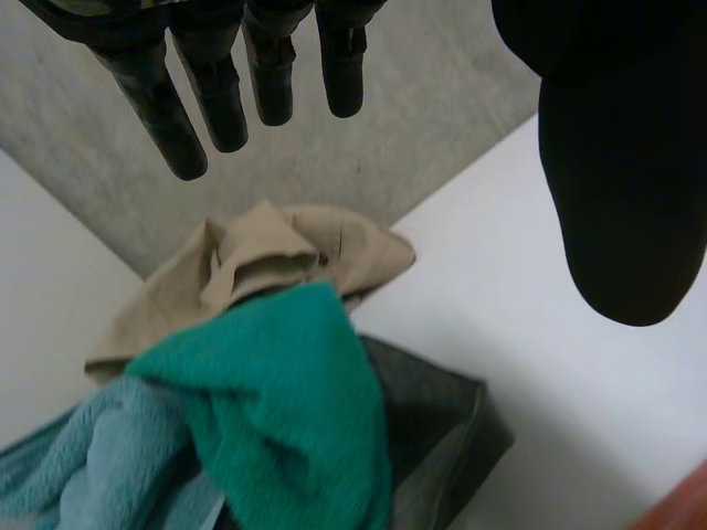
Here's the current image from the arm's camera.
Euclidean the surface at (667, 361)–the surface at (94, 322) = 55.7 cm.
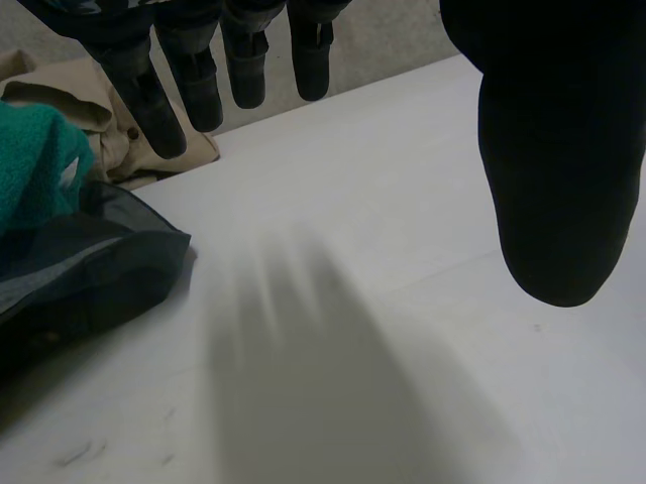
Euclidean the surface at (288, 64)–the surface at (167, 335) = 55.0 cm.
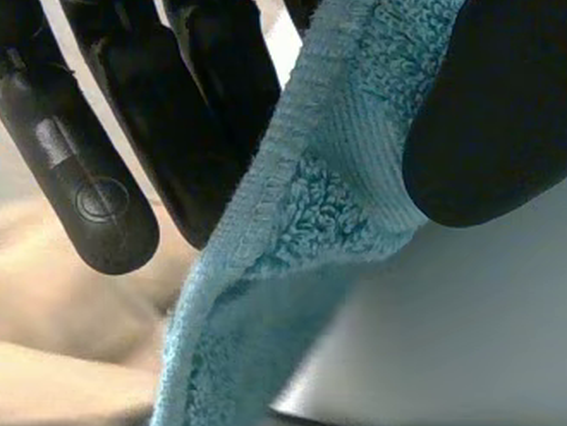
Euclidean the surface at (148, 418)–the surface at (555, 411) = 15.7 cm.
